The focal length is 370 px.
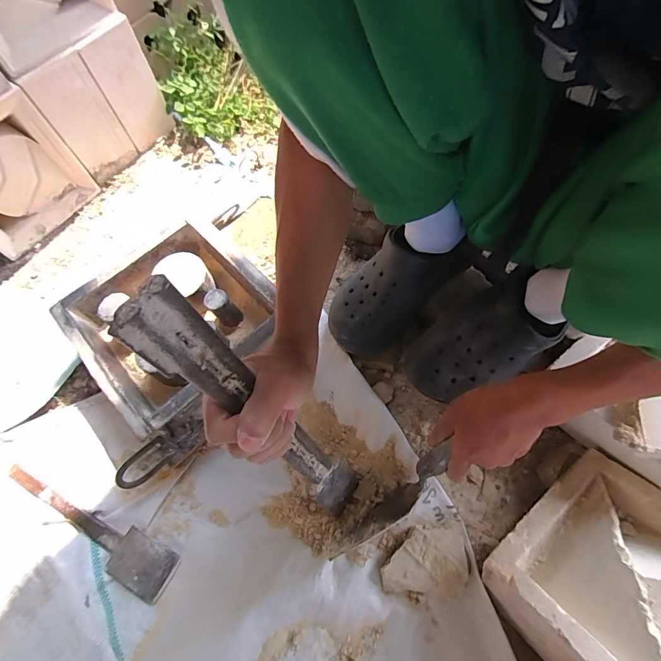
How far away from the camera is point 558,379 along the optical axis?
1.126ft

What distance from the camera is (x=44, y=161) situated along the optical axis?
636 mm

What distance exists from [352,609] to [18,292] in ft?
2.318

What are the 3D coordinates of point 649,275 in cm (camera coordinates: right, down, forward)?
(16.2, -2.8, 18.8)

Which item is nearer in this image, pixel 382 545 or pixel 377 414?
pixel 382 545

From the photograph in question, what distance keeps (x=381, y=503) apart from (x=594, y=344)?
32.7cm

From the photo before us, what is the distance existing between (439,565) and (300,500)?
0.596 feet

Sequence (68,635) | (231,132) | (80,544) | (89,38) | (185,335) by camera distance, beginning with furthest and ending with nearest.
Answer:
(231,132)
(89,38)
(80,544)
(68,635)
(185,335)

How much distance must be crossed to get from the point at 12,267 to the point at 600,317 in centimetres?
83.8

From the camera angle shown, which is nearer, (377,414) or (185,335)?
(185,335)

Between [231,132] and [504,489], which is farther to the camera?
[231,132]

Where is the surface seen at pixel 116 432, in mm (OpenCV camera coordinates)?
(-303, 144, 526)

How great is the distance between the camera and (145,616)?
44.3 cm

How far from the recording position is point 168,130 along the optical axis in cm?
78.6

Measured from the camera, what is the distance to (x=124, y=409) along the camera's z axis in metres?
0.431

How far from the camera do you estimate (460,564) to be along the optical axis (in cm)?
42.9

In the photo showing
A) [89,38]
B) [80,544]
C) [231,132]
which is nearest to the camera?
[80,544]

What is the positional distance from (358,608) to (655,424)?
1.235ft

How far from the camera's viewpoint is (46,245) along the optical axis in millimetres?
668

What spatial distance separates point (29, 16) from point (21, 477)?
2.216 feet

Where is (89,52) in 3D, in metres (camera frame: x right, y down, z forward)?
(-0.392, -0.451, 0.604)

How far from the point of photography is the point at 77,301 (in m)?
0.498

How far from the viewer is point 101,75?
63.5cm
